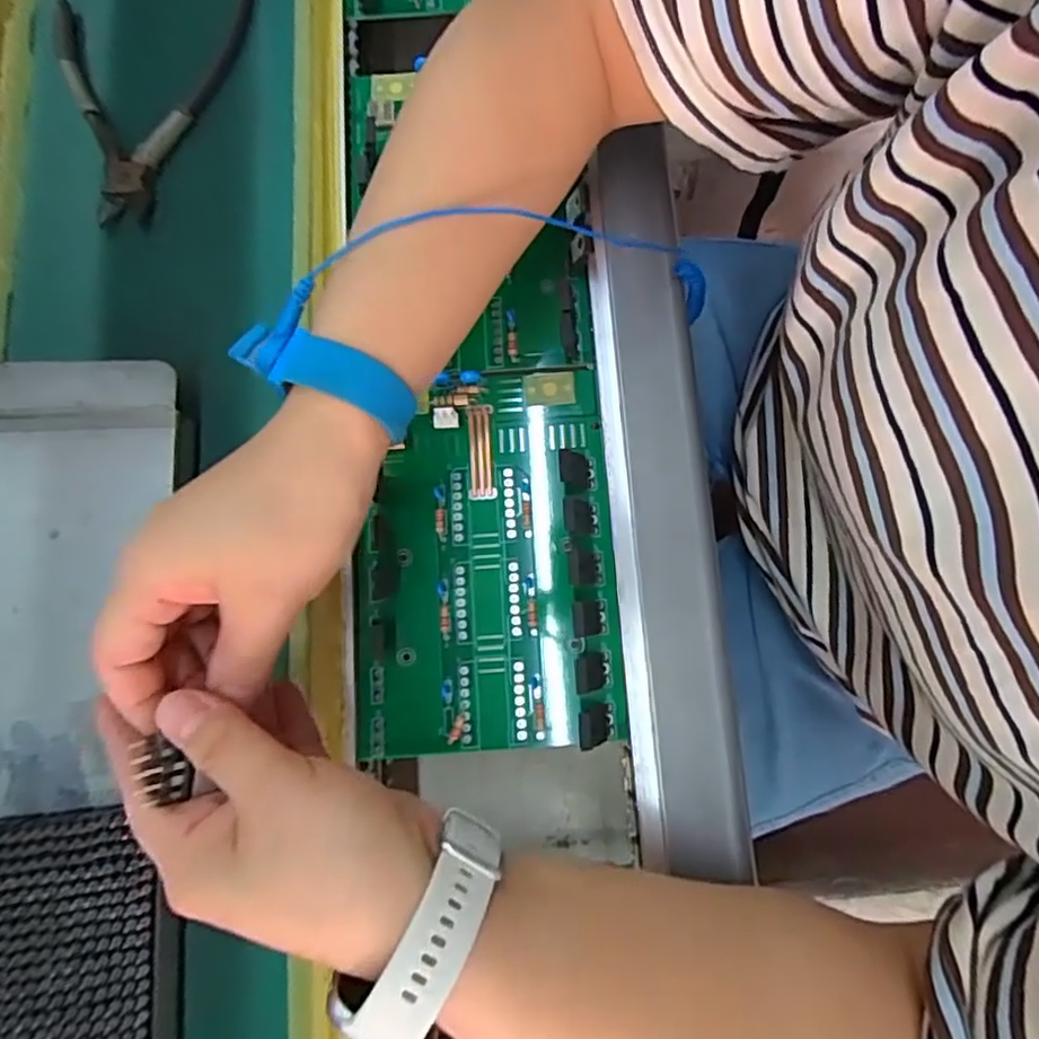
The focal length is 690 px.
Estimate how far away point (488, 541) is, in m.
0.318
